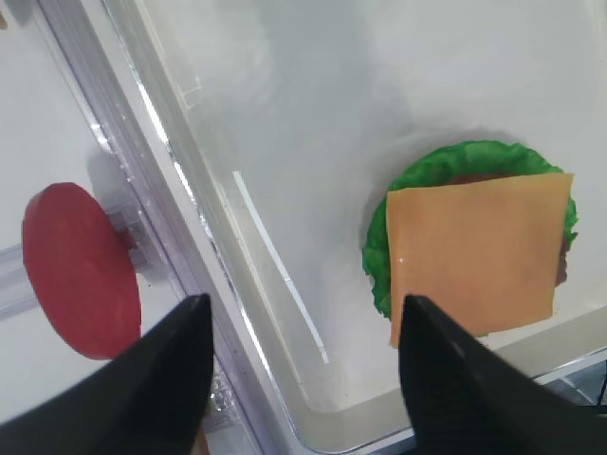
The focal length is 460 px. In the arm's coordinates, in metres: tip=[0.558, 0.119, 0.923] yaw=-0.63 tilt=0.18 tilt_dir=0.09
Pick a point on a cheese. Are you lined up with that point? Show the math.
Cheese: at (475, 246)
Going straight down, the gripper lands at: (270, 194)
Error right in the picture ≈ 0.095 m
Error up in the picture ≈ -0.018 m
Picture right, in the arm's axes = (cos(yaw), sin(yaw)) = (cos(-0.63), sin(-0.63)) = (0.808, -0.589)
Picture up, in the arm's axes = (-sin(yaw), cos(yaw)) = (0.589, 0.808)
Move = error right * picture right + error up * picture up = 0.095 * (0.808, -0.589) + (-0.018) * (0.589, 0.808) = (0.066, -0.070) m
Goal = tip + move = (0.558, 0.119) + (0.066, -0.070) = (0.624, 0.049) m
Length of the move = sqrt(0.066^2 + (-0.070)^2) = 0.096 m
Lined up (within 0.02 m)? 0.096 >= 0.02, so no
